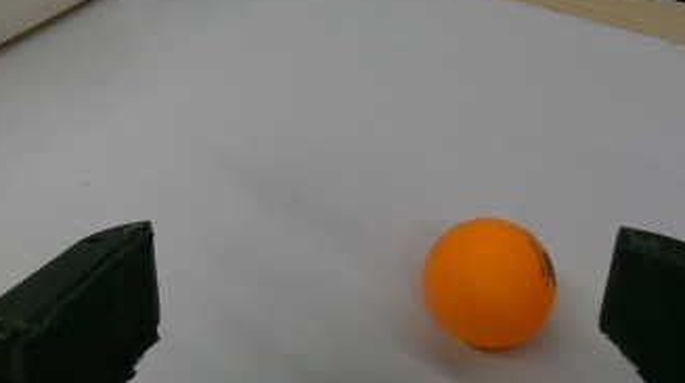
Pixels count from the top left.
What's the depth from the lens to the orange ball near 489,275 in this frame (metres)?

0.132

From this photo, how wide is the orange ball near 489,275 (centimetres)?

3.8

